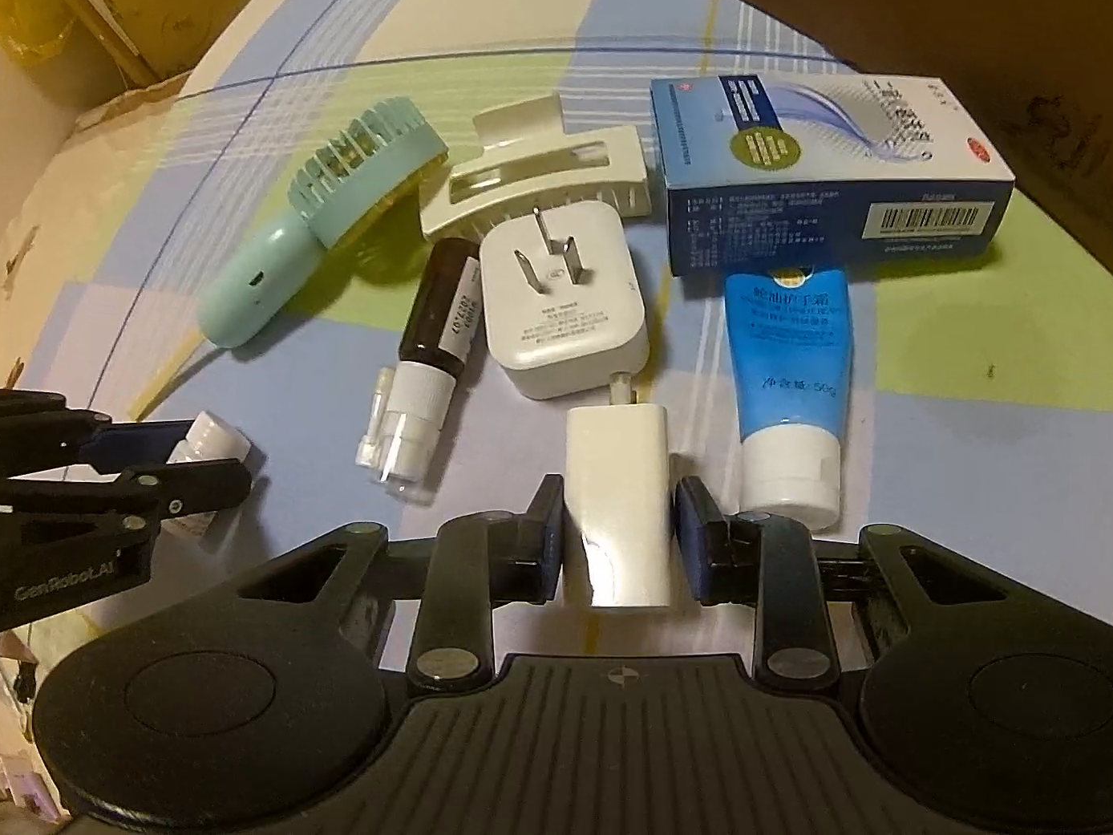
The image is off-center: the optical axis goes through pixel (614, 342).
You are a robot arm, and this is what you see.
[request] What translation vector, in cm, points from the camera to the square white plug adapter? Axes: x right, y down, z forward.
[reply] (-1.8, -1.2, 18.1)
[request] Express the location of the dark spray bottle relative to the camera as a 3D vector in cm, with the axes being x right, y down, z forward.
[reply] (-6.2, 0.7, 18.6)
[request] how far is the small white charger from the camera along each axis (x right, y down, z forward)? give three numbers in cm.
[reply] (0.0, 3.2, 11.8)
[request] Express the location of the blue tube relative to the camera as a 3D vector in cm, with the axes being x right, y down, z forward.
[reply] (4.8, 0.7, 17.1)
